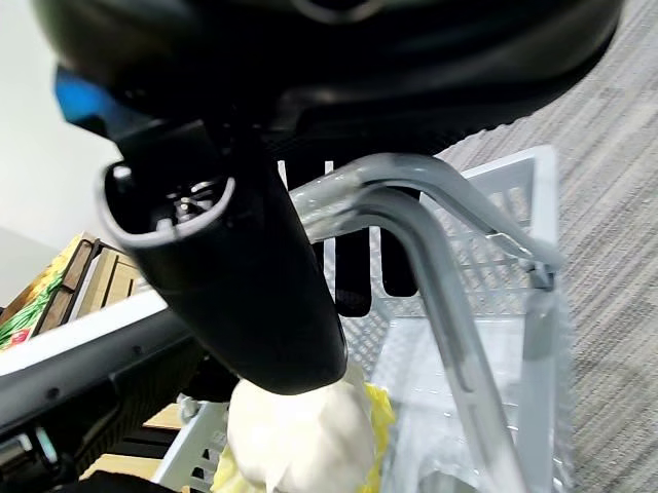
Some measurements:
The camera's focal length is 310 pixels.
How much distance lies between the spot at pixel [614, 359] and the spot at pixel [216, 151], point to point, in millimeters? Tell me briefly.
Just about 698 millimeters.
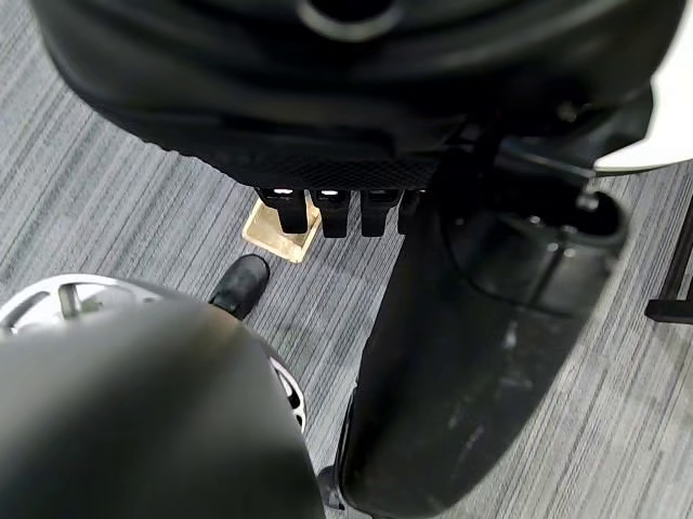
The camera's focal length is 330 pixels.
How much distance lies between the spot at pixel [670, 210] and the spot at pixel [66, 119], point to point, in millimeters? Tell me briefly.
Just about 1205 millimeters.
